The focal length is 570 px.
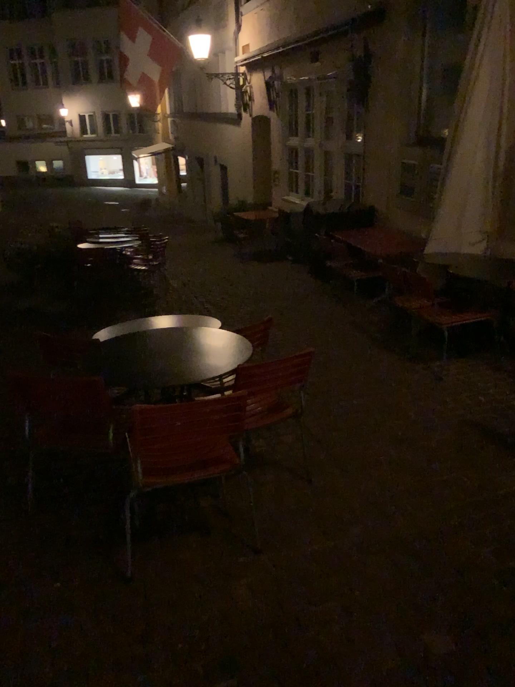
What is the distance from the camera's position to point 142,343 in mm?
2760

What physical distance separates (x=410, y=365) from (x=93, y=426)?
2.68m

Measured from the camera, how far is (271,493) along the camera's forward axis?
9.25 ft

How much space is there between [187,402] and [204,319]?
1122 millimetres

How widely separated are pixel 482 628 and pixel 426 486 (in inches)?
35.0

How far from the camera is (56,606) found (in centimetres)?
210

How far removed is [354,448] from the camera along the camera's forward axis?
325 cm

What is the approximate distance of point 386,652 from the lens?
187 cm

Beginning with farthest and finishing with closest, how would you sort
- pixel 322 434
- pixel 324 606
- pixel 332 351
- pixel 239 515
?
pixel 332 351 → pixel 322 434 → pixel 239 515 → pixel 324 606

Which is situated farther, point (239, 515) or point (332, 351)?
point (332, 351)

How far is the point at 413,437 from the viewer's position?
333cm

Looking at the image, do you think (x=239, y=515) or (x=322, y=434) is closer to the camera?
(x=239, y=515)

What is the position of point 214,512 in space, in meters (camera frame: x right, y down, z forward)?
(-0.19, 0.82, 2.66)

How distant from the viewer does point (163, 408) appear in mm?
2021

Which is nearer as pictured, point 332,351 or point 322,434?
point 322,434

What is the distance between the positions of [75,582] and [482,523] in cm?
172

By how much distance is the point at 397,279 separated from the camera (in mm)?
4531

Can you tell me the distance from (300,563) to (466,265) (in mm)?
3086

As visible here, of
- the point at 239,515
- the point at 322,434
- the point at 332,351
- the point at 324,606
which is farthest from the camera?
the point at 332,351

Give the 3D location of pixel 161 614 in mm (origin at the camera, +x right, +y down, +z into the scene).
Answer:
(-342, 998, 2045)

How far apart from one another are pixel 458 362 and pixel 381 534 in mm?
2239

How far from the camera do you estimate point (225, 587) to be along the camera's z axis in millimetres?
2180

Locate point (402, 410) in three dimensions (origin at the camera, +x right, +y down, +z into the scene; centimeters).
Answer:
(94, 48, 369)
